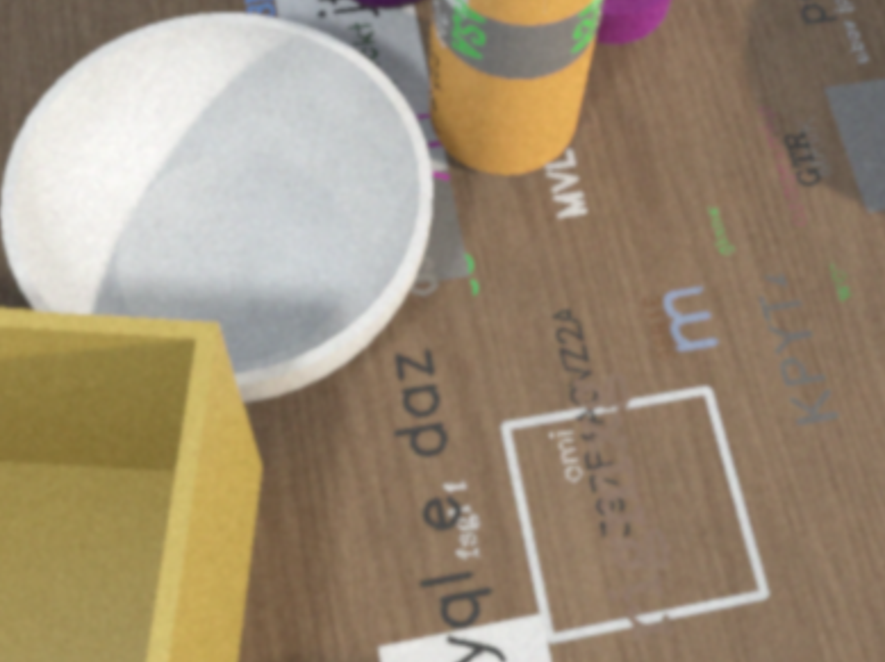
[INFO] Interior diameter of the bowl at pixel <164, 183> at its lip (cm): 12.1
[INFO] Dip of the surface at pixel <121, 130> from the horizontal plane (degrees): 59
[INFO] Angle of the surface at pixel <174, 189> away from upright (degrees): 90
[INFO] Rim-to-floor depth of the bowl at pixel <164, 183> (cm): 4.7
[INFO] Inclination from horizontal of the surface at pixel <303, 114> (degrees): 54
